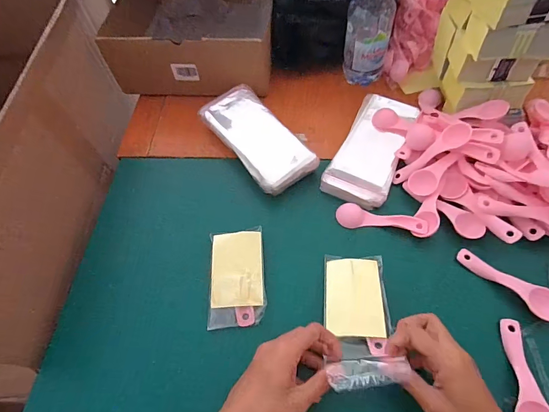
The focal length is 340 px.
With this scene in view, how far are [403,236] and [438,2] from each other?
1.245 ft

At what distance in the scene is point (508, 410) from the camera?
12.45 inches

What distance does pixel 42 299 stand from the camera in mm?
424

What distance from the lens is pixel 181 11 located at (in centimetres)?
65.8

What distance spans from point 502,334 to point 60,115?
605 millimetres

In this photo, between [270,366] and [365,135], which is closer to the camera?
[270,366]

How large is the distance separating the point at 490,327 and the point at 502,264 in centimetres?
8.3

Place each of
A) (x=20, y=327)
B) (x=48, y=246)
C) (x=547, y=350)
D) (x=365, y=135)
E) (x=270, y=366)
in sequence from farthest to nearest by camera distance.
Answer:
(x=365, y=135)
(x=48, y=246)
(x=20, y=327)
(x=547, y=350)
(x=270, y=366)

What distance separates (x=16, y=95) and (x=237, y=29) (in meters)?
0.404

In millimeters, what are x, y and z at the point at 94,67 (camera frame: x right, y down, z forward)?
(-288, -222, 546)

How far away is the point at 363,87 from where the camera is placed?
56.4 cm

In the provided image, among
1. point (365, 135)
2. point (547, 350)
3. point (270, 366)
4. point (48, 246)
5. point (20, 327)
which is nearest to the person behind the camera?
point (270, 366)

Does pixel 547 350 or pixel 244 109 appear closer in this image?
pixel 547 350

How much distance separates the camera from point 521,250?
0.405 metres

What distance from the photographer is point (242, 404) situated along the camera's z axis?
11.27 inches

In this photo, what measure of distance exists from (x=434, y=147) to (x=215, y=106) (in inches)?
12.41

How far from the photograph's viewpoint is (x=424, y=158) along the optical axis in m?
0.444

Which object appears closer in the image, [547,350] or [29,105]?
[547,350]

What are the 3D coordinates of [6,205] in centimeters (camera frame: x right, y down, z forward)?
(-29.0, -0.1, 37.1)

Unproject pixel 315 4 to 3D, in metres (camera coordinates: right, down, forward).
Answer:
(0.065, -0.317, 0.534)

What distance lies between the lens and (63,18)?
0.480m

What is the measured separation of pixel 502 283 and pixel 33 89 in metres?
0.601

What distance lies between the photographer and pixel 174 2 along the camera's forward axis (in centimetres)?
65.7
